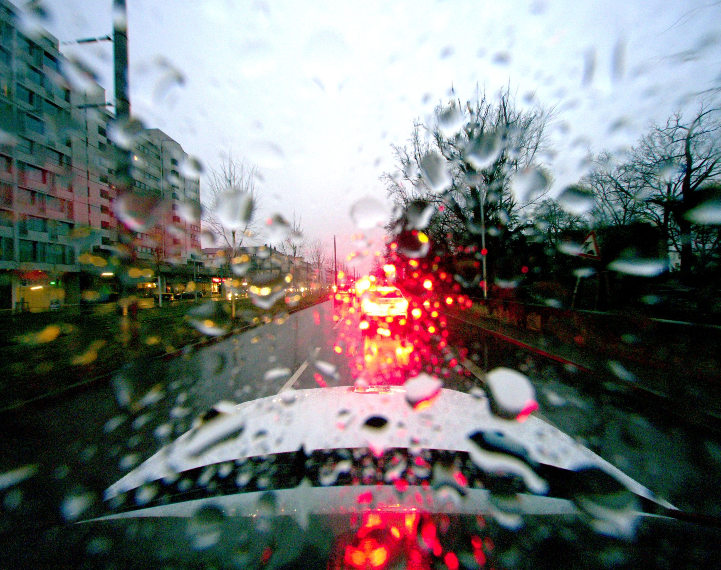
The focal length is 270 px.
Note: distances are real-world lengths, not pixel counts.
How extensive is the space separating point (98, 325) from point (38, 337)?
2211 millimetres

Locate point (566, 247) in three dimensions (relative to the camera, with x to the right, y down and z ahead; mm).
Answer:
(5337, -941, 7170)

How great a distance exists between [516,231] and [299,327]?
1234cm

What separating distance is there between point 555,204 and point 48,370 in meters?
11.5

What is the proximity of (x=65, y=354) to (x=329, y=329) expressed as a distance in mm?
6342

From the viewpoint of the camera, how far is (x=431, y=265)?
85.3ft

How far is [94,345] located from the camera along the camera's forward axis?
22.7ft

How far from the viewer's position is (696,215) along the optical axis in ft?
18.5

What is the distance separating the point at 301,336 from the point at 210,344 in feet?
7.94

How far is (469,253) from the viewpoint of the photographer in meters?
17.6

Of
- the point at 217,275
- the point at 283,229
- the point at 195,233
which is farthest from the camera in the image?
the point at 195,233

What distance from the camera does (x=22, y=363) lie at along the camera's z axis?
214 inches

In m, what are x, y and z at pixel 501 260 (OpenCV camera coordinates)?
(7.64, -1.25, 15.17)

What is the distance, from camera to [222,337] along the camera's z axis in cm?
777

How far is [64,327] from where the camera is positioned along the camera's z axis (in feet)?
33.9

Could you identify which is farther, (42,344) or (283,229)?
(283,229)

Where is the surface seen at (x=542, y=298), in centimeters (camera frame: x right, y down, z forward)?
(776, 66, 1181)

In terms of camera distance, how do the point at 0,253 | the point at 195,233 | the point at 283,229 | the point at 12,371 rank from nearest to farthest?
1. the point at 12,371
2. the point at 283,229
3. the point at 0,253
4. the point at 195,233

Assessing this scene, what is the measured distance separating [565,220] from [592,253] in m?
1.06

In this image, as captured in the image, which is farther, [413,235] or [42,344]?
[413,235]

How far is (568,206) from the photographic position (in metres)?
7.04

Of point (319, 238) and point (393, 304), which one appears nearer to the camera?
point (393, 304)

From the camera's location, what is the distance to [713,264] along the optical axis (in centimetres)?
600
